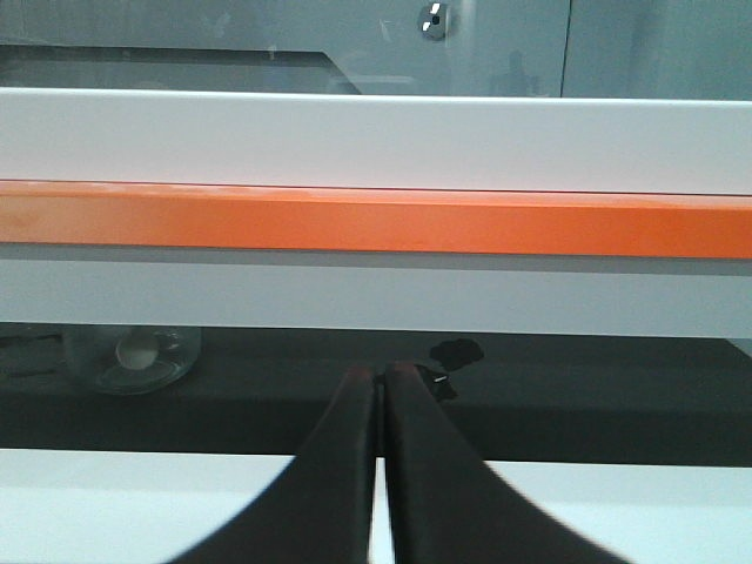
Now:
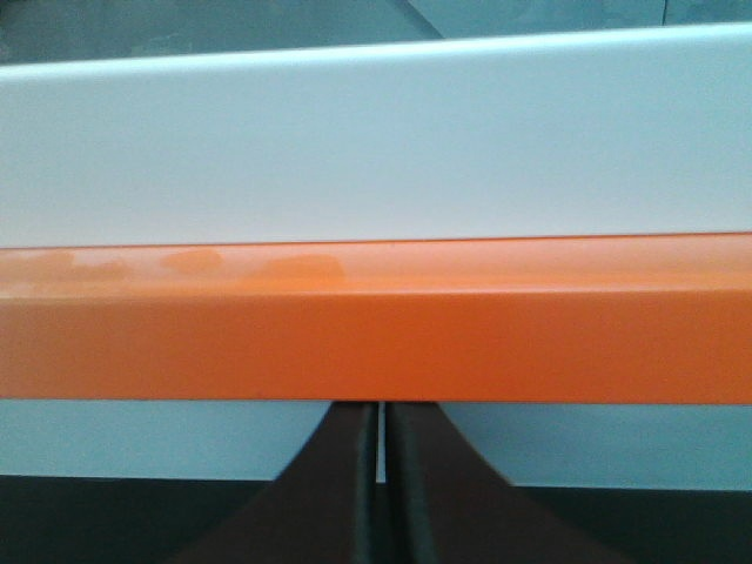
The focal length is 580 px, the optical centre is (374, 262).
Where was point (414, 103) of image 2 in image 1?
[343, 125]
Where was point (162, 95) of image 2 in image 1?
[234, 114]
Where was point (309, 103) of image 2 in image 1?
[298, 122]
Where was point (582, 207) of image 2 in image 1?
[414, 175]
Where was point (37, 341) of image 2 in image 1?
[170, 215]
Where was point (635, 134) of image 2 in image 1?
[433, 144]
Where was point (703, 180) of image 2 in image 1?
[462, 165]
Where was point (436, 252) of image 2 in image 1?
[350, 190]
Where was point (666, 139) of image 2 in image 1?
[445, 147]
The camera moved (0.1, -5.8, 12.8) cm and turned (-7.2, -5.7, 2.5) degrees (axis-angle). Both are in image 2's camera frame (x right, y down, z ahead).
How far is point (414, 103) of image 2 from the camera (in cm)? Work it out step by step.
In image 1: (343, 125)
Lens distortion: small
With the camera's turn undone = (343, 125) rotated by (7.2, 5.7, -2.5) degrees = (393, 46)
Shift in y = 46 - 103 = -57 px
Pixels from centre = 46 - 262 = -216 px
Depth = (focal length × move down - pixels from centre × move ahead) / shift = (580 × (-5.8) - (-216) × 12.8) / (-57) = (-3364 - (-2764.8)) / (-57) = -599.2 / (-57) = 10.5 cm
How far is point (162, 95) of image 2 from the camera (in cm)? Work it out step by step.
In image 1: (234, 114)
Lens distortion: small
With the camera's turn undone = (234, 114) rotated by (7.2, 5.7, -2.5) degrees = (282, 42)
Shift in x = 282 - 162 = 120 px
Pixels from centre = 282 - 374 = -92 px
Depth = (focal length × move right - pixels from centre × move ahead) / shift = (580 × 0.1 - (-92) × 12.8) / 120 = (58 - (-1177.6)) / 120 = 1235.6 / 120 = 10.3 cm
